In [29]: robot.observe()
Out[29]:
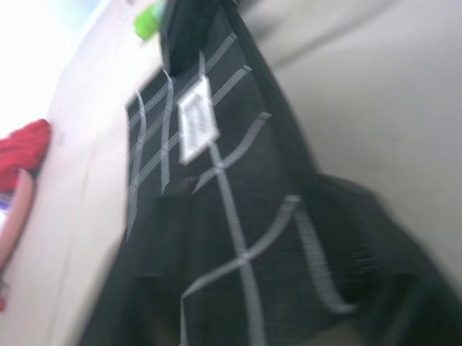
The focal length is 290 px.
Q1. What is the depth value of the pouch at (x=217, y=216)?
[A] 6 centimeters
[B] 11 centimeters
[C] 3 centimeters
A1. B

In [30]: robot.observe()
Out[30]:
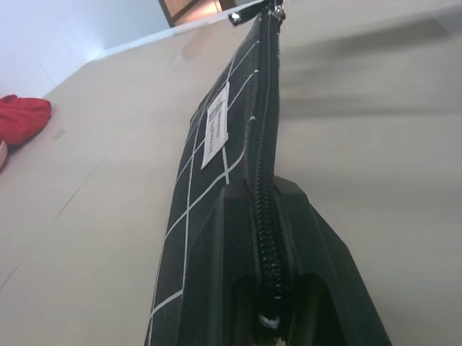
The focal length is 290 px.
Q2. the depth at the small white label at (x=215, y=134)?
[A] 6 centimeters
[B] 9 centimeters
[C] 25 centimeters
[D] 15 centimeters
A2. D

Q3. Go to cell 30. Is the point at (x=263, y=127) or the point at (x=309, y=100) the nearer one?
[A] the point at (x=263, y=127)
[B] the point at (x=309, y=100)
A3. A

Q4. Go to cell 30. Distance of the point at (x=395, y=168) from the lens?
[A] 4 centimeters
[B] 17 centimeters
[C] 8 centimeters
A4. B

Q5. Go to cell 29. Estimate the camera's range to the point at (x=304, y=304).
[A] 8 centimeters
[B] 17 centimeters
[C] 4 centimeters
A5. A

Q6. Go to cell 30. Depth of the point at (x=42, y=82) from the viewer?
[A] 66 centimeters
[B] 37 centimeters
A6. A

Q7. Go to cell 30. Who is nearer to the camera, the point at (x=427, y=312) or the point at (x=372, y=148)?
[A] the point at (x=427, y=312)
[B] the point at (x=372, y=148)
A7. A

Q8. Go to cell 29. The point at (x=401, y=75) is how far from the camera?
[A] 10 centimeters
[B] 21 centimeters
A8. A

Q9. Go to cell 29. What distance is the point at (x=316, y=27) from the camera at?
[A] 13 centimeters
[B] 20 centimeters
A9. A

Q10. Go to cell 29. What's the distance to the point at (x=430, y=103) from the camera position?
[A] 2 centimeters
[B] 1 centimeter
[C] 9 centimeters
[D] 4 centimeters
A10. C

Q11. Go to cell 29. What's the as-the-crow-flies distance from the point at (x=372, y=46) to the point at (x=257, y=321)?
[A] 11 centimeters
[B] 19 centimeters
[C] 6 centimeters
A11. A

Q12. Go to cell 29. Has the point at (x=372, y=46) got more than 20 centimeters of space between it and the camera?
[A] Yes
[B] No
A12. B

